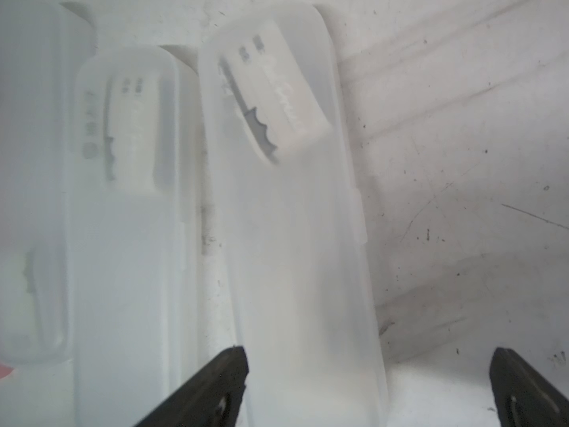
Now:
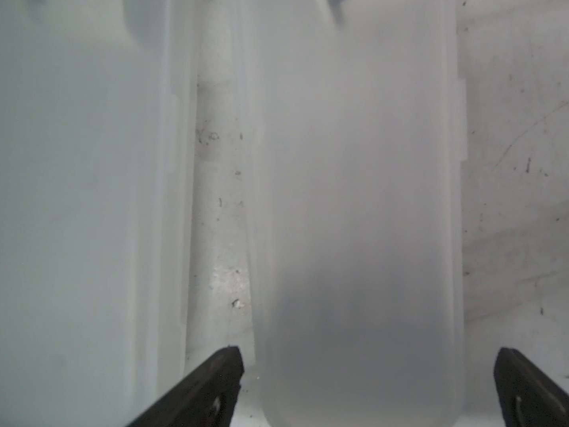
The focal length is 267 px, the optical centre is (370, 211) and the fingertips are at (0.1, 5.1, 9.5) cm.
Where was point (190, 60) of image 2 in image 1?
[195, 193]
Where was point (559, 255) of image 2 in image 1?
[465, 303]
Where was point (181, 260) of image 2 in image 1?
[196, 326]
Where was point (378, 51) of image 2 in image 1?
[302, 176]
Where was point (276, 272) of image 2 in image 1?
[251, 333]
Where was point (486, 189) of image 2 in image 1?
[398, 256]
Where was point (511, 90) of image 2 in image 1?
[407, 181]
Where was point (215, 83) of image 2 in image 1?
[211, 204]
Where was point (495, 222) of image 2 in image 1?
[408, 281]
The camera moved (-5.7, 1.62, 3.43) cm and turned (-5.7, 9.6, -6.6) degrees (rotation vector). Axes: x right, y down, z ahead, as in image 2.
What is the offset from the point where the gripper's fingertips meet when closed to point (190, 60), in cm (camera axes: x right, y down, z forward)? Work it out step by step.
In image 1: (195, 193)
Lens distortion: small, but non-square pixels can throw off triangulation
Estimated depth ~ 10.4 cm
Right of the camera ~ -7.0 cm
Down from the camera ~ -5.5 cm
Offset = (right, down, depth) - fingertips = (-7.0, -5.5, 10.4) - (0.1, 5.1, 9.5) = (-7.1, -10.6, 0.9) cm
Would the fingertips close on that exact spot? no
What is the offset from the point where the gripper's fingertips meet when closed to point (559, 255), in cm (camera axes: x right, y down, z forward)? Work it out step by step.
In image 1: (465, 303)
Lens distortion: small
Without the rotation = (465, 303) rotated by (5.7, -9.6, 6.6) degrees = (406, 278)
Disparity in x = 406 - 559 = -153 px
Pixels from centre = 406 - 370 = 36 px
Depth = (focal length * move right - pixels from centre * move ahead) / disparity = (267 * (-5.7) - 36 * 3.43) / (-153) = (-1521.9 - 123.48) / (-153) = -1645.38 / (-153) = 10.8 cm
Right of the camera = (x - centre x) * depth / focal length = (559 - 370) * 10.8 / 267 = 7.6 cm
Down from the camera = (y - centre y) * depth / focal length = (255 - 211) * 10.8 / 267 = 1.8 cm
Offset = (right, down, depth) - fingertips = (7.6, 1.8, 10.8) - (0.1, 5.1, 9.5) = (7.5, -3.3, 1.3) cm
Would the fingertips close on that exact spot? no
